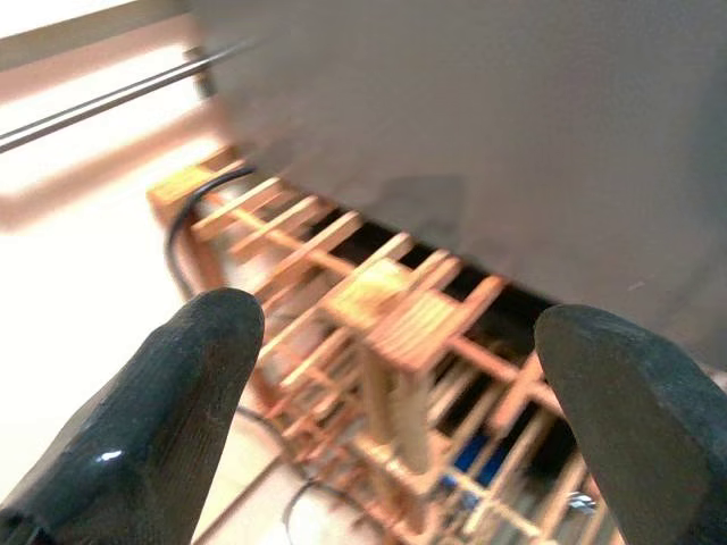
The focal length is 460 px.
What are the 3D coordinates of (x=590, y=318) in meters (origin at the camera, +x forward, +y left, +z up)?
(0.086, -0.041, -0.009)

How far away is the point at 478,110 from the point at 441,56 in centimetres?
3.1

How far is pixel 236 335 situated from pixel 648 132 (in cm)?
17.7

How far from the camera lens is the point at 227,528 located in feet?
2.430

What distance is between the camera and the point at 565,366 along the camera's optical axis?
3.62 inches

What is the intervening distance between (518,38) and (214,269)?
338mm

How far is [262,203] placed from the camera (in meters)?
0.392

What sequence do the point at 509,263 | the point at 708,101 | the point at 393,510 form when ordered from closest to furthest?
the point at 708,101 → the point at 509,263 → the point at 393,510

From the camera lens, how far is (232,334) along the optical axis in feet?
0.272

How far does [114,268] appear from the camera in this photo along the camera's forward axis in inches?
15.74

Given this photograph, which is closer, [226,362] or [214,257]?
[226,362]

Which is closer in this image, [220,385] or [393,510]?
[220,385]

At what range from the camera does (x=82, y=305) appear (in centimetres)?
39.0

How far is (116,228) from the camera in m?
0.387

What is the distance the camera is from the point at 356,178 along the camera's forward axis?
0.328 meters

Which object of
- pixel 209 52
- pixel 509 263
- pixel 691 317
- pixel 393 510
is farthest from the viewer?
pixel 393 510

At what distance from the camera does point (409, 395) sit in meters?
0.288

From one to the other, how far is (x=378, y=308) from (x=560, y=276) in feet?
0.344

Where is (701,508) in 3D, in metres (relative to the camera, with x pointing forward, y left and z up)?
(0.060, -0.043, -0.030)

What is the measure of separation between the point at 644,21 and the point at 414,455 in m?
0.316

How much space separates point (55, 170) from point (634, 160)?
361 mm

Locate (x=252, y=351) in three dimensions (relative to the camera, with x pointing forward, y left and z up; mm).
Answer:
(95, 24, -16)
